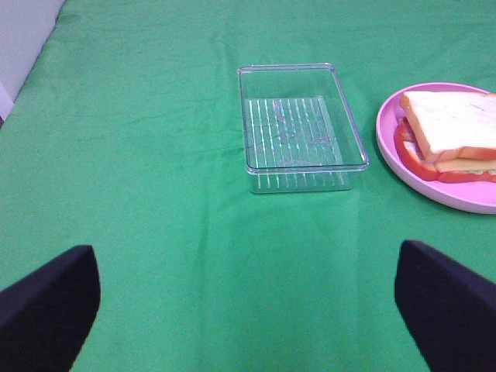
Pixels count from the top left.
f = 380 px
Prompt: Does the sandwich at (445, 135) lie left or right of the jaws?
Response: right

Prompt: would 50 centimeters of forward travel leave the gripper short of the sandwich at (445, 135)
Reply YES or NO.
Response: NO

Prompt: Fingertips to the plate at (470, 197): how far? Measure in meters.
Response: 0.406 meters

